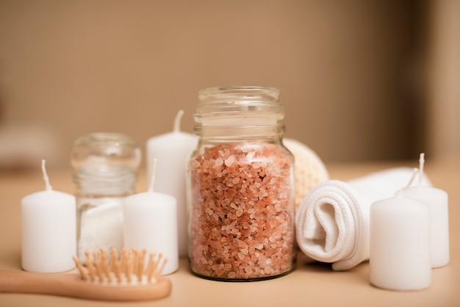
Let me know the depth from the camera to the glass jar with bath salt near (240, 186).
The depth of the glass jar with bath salt near (240, 186) is 21.6 in.

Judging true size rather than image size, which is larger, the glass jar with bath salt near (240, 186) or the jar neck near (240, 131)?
Comparing the glass jar with bath salt near (240, 186) with the jar neck near (240, 131) by longest dimension, the larger is the glass jar with bath salt.

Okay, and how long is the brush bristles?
From one end to the other, the brush bristles are roughly 2.3 in.

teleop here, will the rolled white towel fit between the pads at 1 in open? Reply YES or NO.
NO

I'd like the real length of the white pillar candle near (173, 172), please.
Based on the photo, the length of the white pillar candle near (173, 172) is estimated at 4.7 in.

